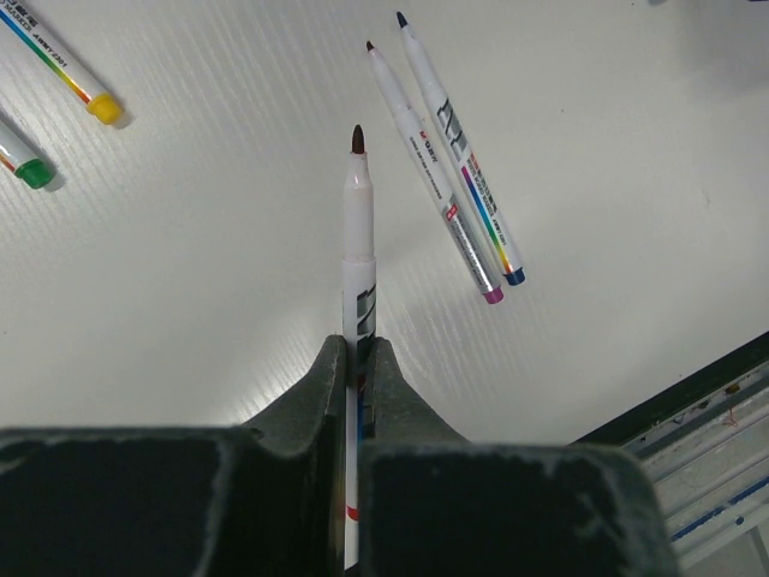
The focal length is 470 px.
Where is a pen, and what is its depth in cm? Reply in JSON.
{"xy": [412, 131], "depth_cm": 21.3}
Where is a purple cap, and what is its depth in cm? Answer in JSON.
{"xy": [493, 297], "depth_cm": 23.4}
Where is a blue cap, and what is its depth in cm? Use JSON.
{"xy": [517, 277], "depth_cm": 23.3}
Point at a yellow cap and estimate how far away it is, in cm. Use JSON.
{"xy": [102, 107], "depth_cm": 17.9}
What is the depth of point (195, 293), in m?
0.21
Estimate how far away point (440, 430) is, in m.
0.08
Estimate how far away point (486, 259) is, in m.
0.23
